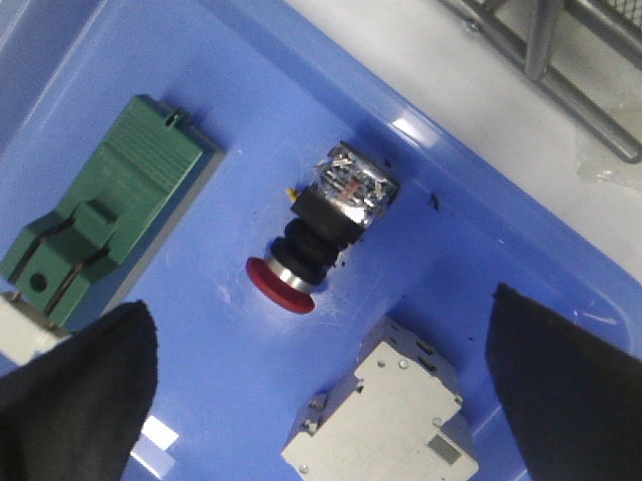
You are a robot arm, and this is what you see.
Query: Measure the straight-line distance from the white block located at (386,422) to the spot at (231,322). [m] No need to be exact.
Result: 0.09
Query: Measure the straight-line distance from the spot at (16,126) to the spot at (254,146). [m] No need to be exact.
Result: 0.13
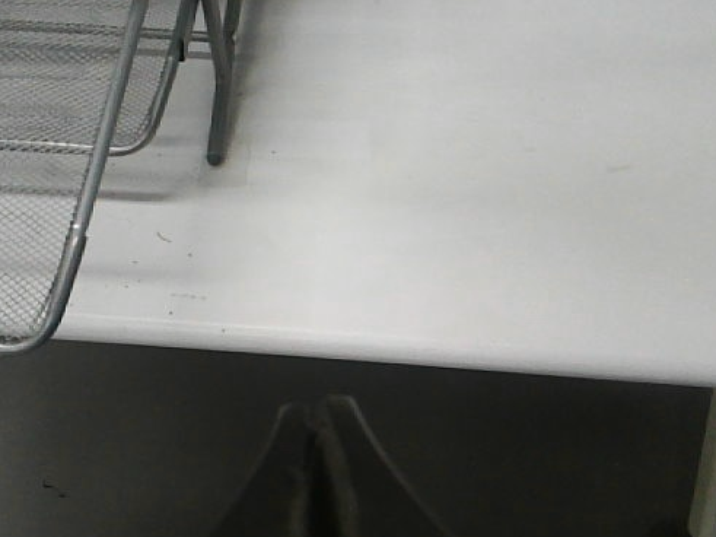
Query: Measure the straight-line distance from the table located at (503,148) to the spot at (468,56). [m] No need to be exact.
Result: 0.08
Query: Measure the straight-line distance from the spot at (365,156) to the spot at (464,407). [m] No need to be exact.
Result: 0.70
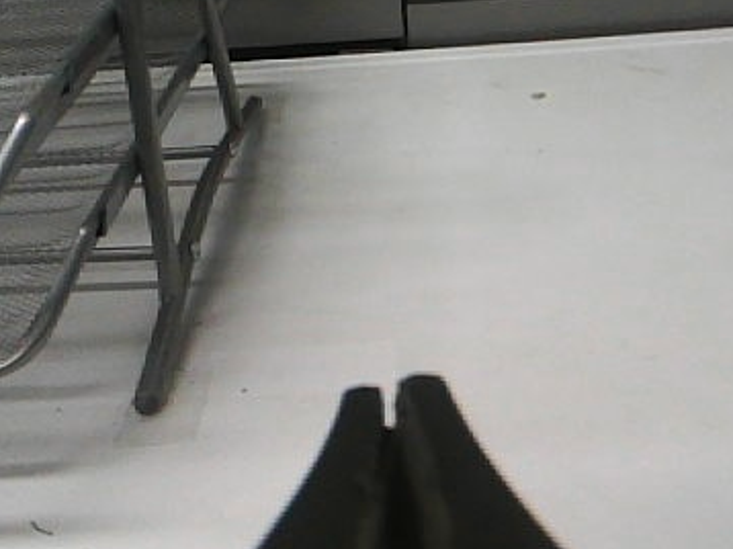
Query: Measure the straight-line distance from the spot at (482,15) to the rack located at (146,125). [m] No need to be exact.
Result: 0.34
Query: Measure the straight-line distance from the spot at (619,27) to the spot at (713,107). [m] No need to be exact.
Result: 0.13
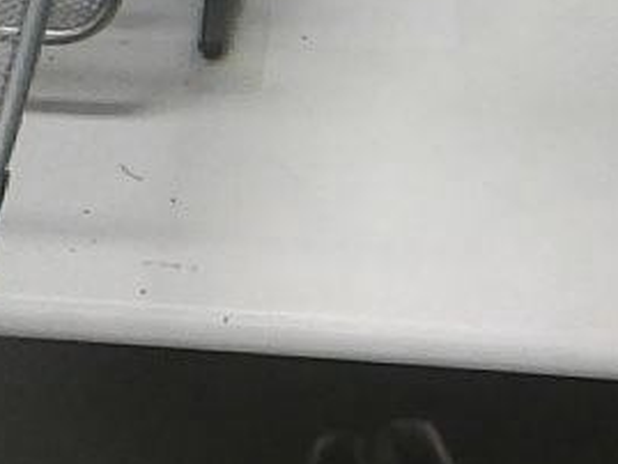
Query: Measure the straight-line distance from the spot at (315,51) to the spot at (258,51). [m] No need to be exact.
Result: 0.02
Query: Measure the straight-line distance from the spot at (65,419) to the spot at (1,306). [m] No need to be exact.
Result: 0.78
